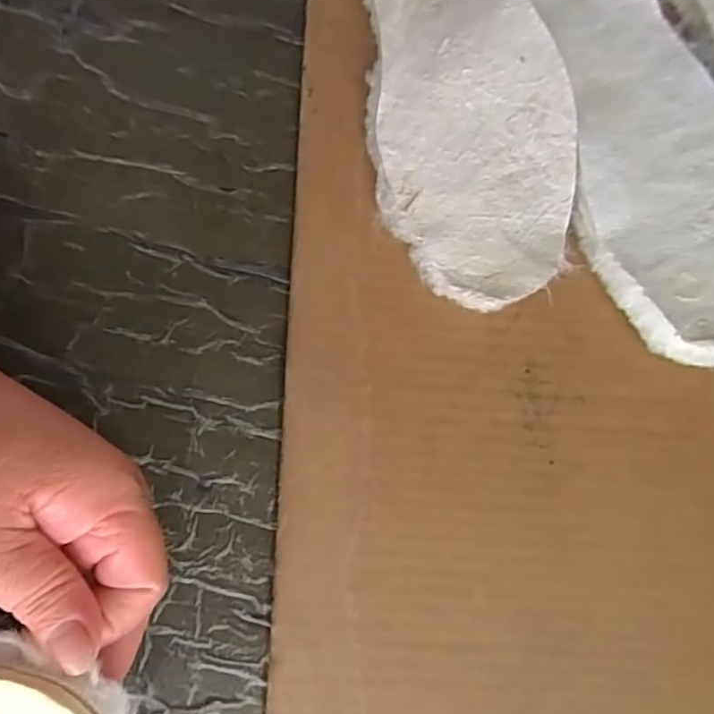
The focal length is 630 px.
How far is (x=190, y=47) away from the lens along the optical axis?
0.334m

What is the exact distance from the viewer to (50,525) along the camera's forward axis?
0.191 meters

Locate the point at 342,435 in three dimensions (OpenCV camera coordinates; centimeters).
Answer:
(-0.8, 3.7, 29.7)

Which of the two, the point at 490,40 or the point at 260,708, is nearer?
the point at 260,708

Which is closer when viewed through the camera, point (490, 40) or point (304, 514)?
point (304, 514)

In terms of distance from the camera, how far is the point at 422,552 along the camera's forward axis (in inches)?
11.38

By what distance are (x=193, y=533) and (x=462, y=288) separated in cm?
16.9

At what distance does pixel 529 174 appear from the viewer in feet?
1.060

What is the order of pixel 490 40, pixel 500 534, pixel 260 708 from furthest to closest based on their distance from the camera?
pixel 490 40 → pixel 500 534 → pixel 260 708

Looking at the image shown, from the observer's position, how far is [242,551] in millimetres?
283

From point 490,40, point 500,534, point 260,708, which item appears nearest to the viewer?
point 260,708

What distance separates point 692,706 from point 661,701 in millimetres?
14

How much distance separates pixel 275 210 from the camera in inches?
12.70

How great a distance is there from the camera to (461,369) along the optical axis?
31.3 cm

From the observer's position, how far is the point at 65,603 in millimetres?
188

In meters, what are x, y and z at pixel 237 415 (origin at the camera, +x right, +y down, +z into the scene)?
(-0.058, 0.028, 0.297)

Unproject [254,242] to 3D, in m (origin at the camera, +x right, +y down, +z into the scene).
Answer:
(-0.052, -0.057, 0.318)

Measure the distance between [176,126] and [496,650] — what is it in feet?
0.971

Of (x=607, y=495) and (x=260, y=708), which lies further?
(x=607, y=495)

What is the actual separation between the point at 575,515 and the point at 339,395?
0.406 feet

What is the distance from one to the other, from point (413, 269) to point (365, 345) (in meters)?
0.045

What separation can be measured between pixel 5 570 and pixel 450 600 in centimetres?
18.7

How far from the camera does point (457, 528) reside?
294 millimetres
